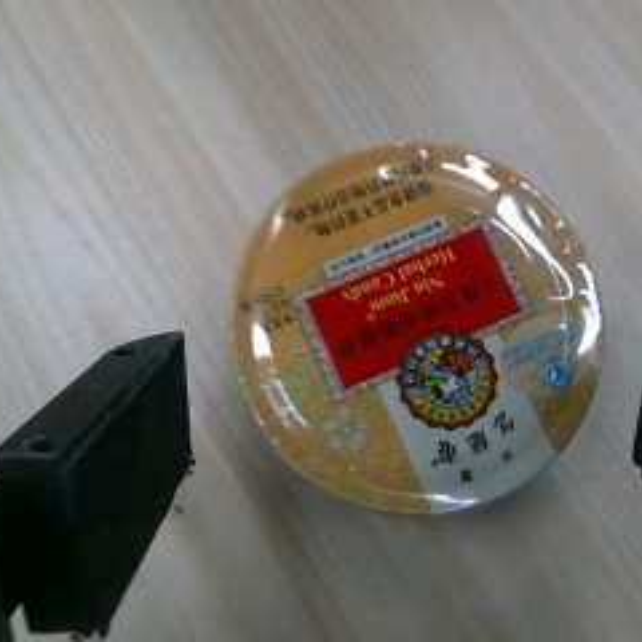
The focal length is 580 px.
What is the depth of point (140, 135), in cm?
13.6
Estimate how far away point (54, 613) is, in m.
0.066
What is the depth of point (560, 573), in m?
0.128
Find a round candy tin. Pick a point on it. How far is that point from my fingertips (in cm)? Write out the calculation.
Where the fingertips would meet: at (400, 354), depth ≈ 11.2 cm
Round candy tin: at (415, 316), depth ≈ 10.9 cm
Ahead = object depth - fingertip depth = 10.9 - 11.2 = -0.3 cm
Right of the fingertips ≈ 0.3 cm
Down from the fingertips ≈ -0.7 cm
Straight-line distance = sqrt(ahead^2 + right^2 + down^2) = sqrt((-0.3)^2 + 0.3^2 + (-0.7)^2) = 0.8 cm
